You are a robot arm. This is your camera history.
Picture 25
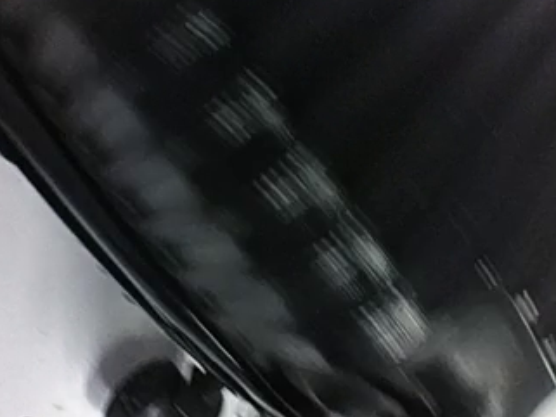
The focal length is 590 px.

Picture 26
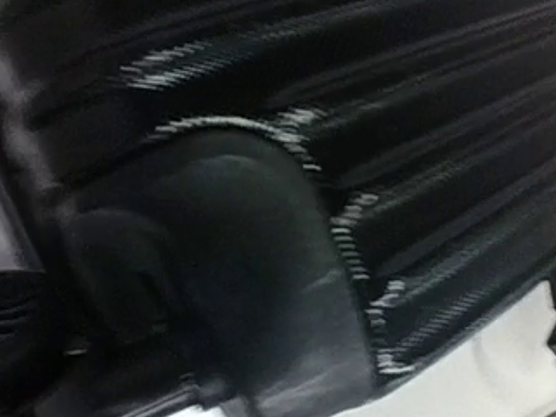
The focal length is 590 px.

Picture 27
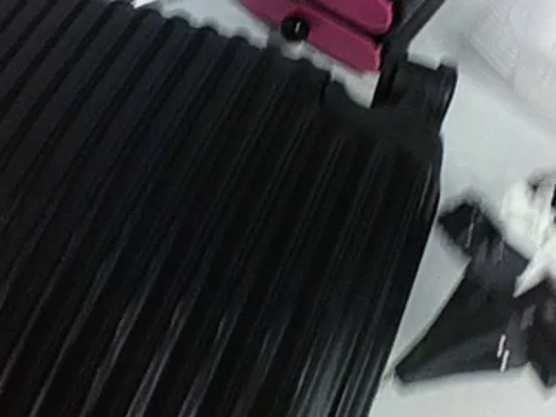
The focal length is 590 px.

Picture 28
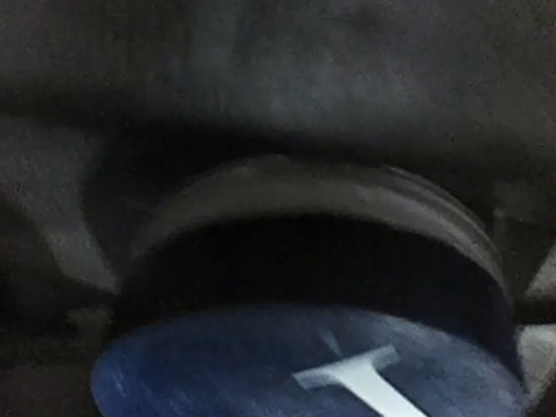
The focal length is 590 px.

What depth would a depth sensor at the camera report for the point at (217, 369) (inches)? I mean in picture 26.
About 4.5in from the camera.
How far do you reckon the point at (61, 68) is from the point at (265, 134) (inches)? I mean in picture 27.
Roughly 4.7in.
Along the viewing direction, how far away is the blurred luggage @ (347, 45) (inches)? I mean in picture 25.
6.0in from the camera.
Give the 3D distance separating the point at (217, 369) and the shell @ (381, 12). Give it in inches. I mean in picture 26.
That's roughly 3.3in.
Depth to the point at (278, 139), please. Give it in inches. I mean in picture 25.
Maybe 5.6in.
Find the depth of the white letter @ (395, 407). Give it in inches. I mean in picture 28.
Estimated at 2.9in.
